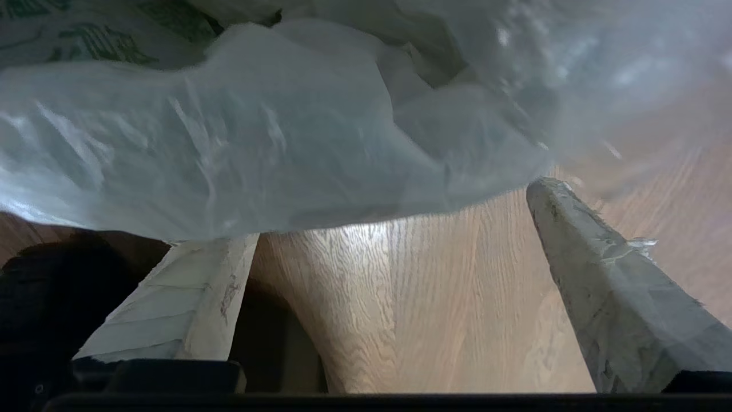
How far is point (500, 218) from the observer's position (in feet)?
1.66

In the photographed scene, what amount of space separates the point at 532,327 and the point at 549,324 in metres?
0.03

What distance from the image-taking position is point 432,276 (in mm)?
560

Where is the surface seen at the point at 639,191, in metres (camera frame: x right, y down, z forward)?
(0.376, -0.024, 0.507)

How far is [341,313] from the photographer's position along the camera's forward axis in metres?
0.59

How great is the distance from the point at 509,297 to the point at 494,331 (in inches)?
3.64

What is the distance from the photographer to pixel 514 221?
51.4 cm

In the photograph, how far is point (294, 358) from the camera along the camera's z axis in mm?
483

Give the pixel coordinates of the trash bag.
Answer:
[274,131]

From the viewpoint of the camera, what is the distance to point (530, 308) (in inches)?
25.29

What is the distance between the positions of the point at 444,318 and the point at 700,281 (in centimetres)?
46.8

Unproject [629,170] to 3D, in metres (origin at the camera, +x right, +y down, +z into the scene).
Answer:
(0.344, -0.051, 0.480)

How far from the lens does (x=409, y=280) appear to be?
55.9 centimetres

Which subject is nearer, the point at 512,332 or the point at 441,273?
the point at 441,273

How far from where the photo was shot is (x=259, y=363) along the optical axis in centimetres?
42.5

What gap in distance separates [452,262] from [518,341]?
28.0 cm

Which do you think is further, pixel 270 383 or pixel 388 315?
pixel 388 315

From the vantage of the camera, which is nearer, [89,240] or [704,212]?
[89,240]
